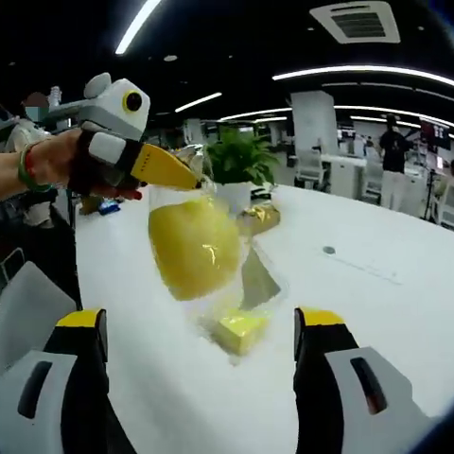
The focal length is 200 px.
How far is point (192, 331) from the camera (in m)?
0.32
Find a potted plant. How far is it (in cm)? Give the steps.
Pixel: (241, 160)
Edges: (216, 143), (257, 185)
Apparent span = √((257 − 216)² + (185 − 143)²) = 59 px
Actual span ≈ 22.7 cm
Distance from the camera = focal length × actual span / apparent span = 200 × 22.7 / 59 = 76.9 cm
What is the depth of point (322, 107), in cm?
380.6
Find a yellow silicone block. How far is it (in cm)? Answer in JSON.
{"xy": [239, 330], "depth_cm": 26.0}
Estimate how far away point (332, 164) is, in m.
2.46
